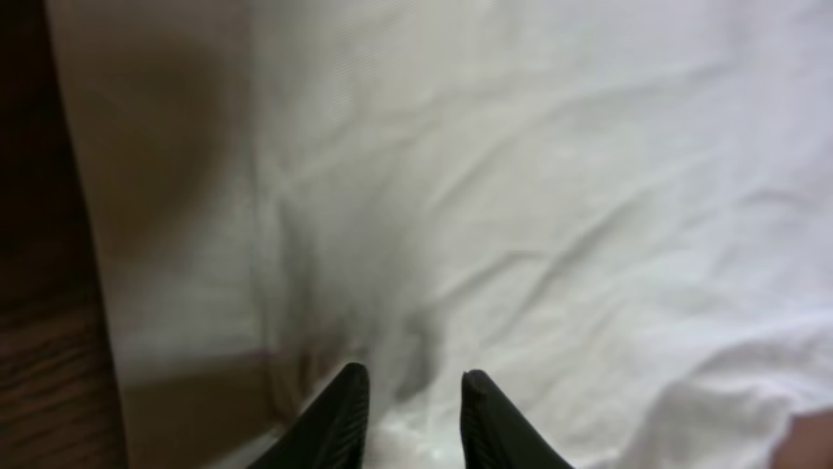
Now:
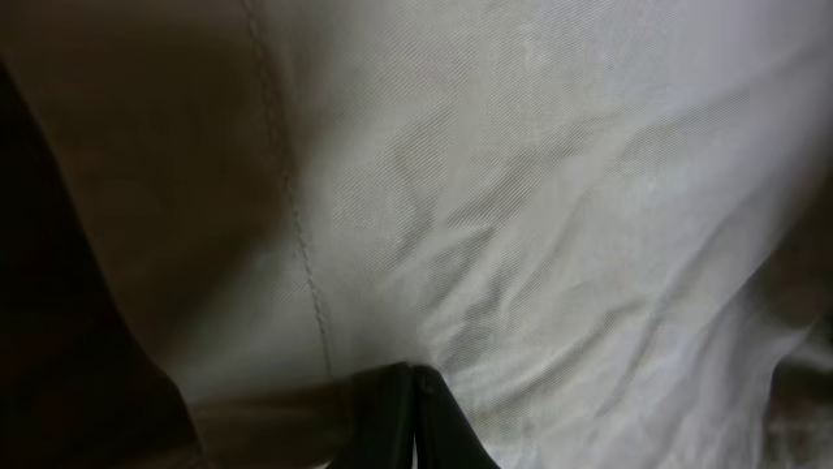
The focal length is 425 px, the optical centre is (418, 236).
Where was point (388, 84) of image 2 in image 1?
out of view
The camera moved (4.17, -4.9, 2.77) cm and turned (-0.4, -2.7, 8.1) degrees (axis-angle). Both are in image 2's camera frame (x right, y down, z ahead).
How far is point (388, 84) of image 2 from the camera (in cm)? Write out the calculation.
In image 1: out of view, so can't triangulate
Depth ≈ 7.9 cm
